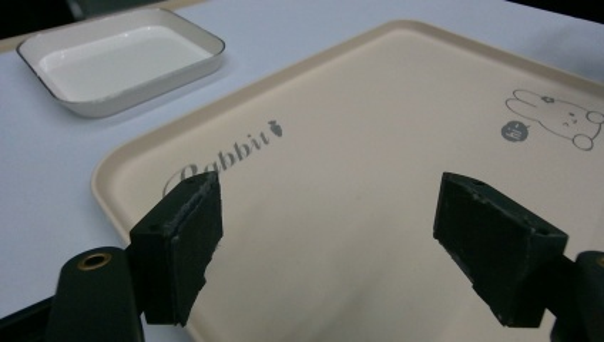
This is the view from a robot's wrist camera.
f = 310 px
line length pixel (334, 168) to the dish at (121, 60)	10.0 inches
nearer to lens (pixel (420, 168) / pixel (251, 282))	pixel (251, 282)
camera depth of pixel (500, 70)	12.3 inches
